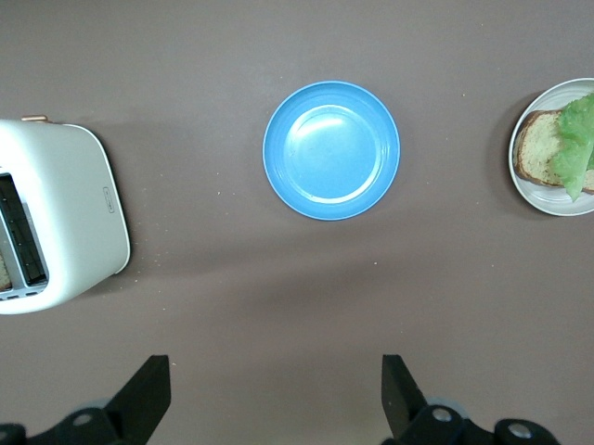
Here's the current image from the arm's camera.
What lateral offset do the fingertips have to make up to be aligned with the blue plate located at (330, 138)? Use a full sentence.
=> The lateral move that lines the hand up with the blue plate located at (330, 138) is 5.5cm right.
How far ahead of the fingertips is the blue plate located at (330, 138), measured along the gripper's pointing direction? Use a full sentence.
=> In the pointing direction, the distance still to close between the jaws and the blue plate located at (330, 138) is 38.4cm.
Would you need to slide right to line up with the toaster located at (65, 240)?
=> No
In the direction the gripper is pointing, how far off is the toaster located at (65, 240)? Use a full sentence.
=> Measured along the approach axis, the fingertips are short of the toaster located at (65, 240) by 25.1cm.
